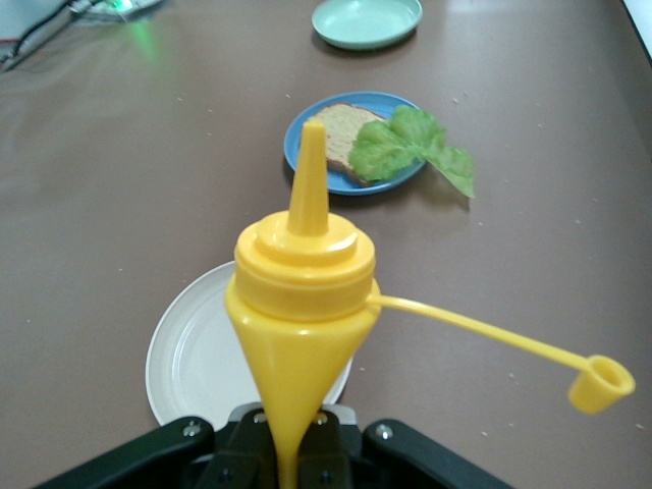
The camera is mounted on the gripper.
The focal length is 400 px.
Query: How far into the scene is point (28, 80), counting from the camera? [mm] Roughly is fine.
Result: 771 mm
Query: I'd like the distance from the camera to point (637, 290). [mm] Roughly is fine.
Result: 384 mm
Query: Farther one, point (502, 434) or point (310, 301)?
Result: point (502, 434)
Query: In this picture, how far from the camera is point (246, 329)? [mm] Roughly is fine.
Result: 100 mm
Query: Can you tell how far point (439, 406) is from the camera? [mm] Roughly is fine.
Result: 344 mm
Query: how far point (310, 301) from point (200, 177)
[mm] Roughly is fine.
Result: 500 mm
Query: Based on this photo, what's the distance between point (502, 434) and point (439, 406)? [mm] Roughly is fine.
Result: 54 mm
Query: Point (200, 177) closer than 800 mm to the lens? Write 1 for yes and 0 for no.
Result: 1
